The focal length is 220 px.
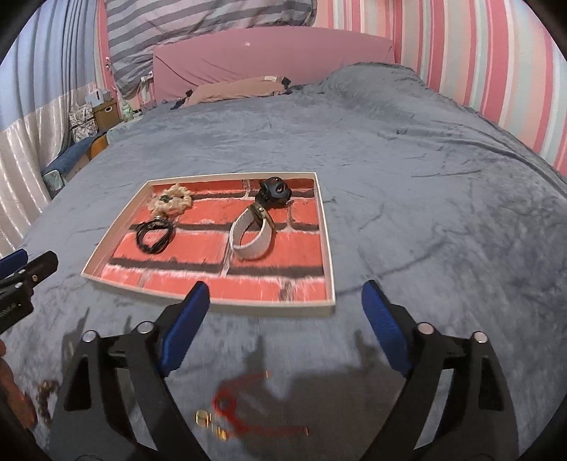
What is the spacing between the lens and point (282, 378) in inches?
6.32

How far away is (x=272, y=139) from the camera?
0.568 metres

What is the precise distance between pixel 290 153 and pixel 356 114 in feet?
1.646

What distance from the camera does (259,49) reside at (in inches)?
48.45

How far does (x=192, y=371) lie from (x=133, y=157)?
67.7cm

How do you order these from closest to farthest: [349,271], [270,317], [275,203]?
[270,317], [349,271], [275,203]

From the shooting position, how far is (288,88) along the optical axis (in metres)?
1.327

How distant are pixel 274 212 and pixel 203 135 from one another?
0.471 metres

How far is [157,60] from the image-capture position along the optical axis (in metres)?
1.170

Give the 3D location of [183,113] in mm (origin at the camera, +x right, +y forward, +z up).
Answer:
(-524, 952, 585)

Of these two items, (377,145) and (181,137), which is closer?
(377,145)

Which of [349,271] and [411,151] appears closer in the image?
[349,271]

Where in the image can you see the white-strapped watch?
(252, 233)

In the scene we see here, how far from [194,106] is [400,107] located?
42.21 inches

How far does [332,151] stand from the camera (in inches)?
19.91

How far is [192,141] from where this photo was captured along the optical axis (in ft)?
1.985

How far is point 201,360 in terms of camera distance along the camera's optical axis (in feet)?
0.556

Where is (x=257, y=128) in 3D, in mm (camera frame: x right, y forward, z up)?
(-82, 648, 310)
